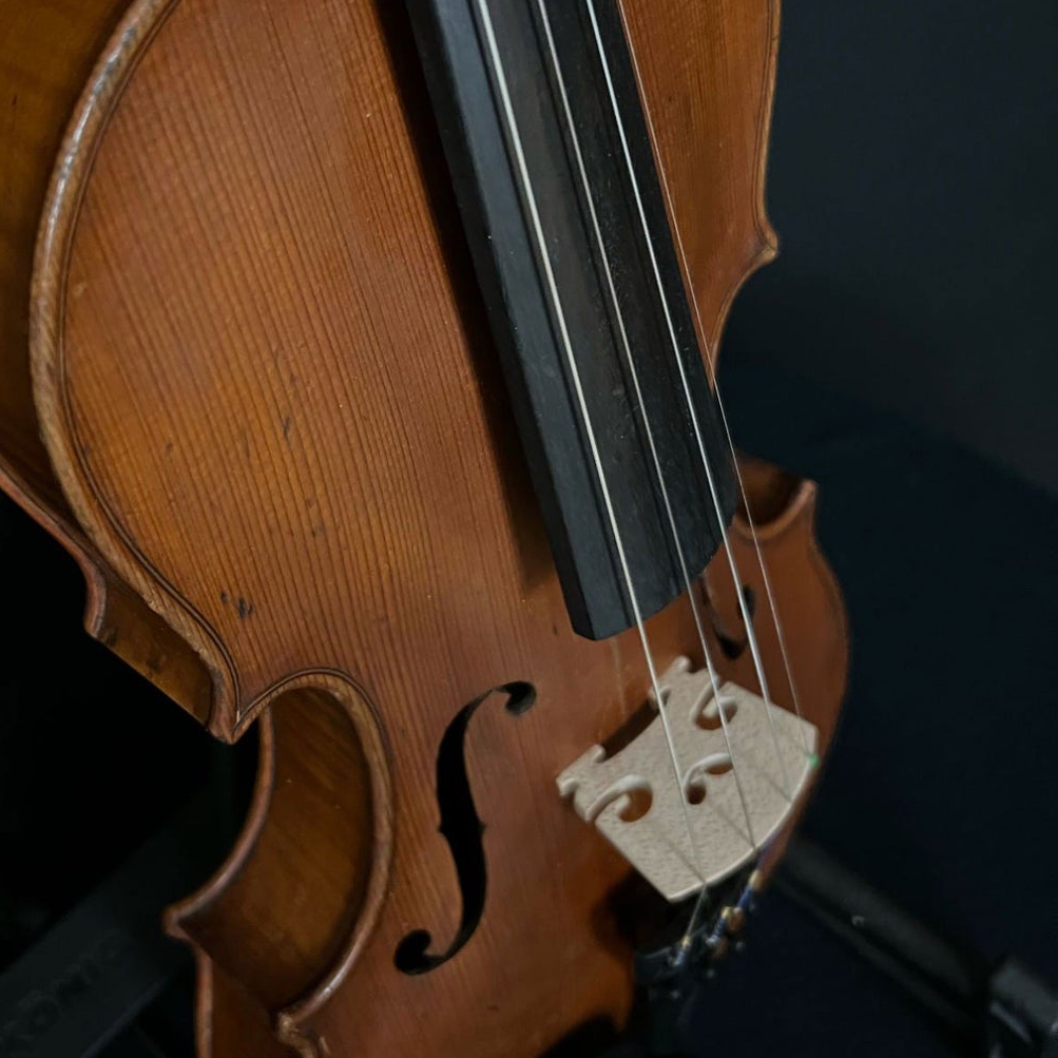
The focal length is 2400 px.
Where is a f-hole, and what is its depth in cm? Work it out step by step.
Position in the image: (459, 830)
Opposite edges: (423, 975), (502, 683)
Span in the image = sqrt((502 - 423)**2 + (975 - 683)**2) = 302 px
Physical span ~ 4.8 cm
Distance from the camera = focal length * physical span / span in the image = 2400 * 4.8 / 302 = 38.1 cm
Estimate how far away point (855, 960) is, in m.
0.467
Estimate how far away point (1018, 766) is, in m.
0.495
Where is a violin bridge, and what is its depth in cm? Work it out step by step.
Position in the image: (700, 785)
Opposite edges: (603, 835), (806, 720)
Span in the image = sqrt((806 - 603)**2 + (835 - 720)**2) = 233 px
Physical span ~ 3.8 cm
Distance from the camera = focal length * physical span / span in the image = 2400 * 3.8 / 233 = 39.1 cm
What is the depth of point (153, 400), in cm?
32.2
